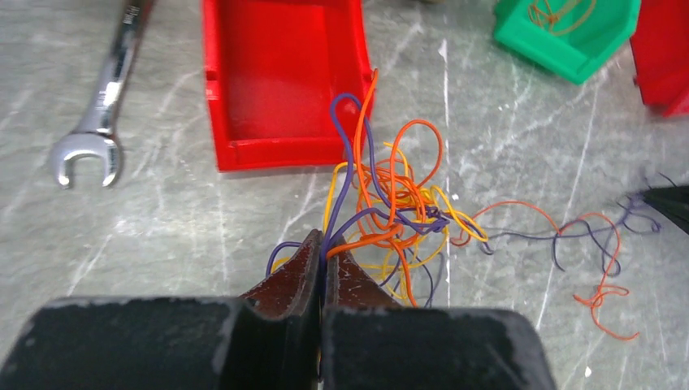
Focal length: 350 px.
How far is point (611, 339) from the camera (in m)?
0.395
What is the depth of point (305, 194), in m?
0.323
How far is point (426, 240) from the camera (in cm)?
35.0
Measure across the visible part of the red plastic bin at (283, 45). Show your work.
True size ≈ 11.9 cm
Opposite edges: (206, 86), (370, 79)
Size in pixels = √((370 − 206)² + (86 − 79)²) = 164 px
